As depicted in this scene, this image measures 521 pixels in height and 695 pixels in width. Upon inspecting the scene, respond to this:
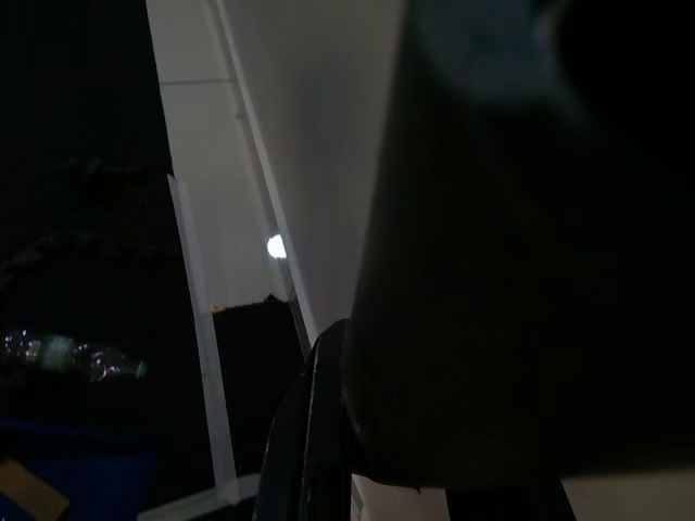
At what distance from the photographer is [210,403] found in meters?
0.694

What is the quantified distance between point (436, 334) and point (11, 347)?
30.03 inches

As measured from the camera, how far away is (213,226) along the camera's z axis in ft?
2.648

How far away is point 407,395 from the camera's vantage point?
7.2 cm

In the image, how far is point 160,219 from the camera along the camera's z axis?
785 mm

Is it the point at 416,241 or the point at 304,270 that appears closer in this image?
the point at 416,241

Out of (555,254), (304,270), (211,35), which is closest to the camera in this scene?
(555,254)

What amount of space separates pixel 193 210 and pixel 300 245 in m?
0.263

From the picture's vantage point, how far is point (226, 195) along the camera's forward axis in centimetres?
83.6

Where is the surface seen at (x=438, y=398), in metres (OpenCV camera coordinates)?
(0.015, 0.024, 0.071)

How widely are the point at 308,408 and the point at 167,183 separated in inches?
32.63

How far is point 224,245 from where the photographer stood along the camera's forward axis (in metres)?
0.798

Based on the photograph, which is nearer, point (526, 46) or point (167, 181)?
point (526, 46)

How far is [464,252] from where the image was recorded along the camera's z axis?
76 millimetres

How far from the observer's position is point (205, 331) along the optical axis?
0.732 meters

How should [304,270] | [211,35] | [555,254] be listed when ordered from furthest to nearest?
[211,35] > [304,270] > [555,254]

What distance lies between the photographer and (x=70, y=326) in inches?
26.80

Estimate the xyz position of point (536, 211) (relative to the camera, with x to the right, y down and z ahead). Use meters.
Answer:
(0.030, -0.007, 0.070)

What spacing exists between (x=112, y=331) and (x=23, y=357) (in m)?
0.117

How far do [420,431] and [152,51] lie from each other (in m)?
1.053

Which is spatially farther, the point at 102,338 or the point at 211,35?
the point at 211,35

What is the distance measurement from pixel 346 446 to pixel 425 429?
0.043 feet

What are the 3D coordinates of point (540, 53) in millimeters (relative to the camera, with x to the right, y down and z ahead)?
(36, -38, 83)
